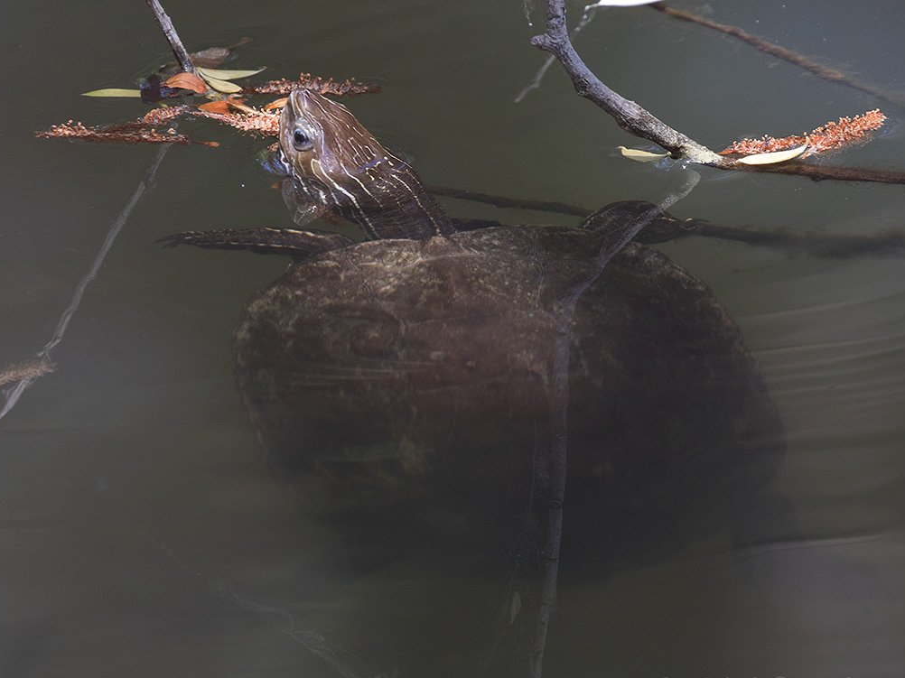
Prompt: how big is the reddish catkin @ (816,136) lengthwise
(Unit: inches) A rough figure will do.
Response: 2 in

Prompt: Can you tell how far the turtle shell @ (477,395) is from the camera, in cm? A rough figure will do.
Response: 26 cm

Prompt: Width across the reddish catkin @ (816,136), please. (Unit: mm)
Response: 7 mm

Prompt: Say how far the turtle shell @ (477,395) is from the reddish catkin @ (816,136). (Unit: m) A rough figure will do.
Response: 0.16 m

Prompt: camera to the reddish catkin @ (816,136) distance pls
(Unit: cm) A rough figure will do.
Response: 34 cm

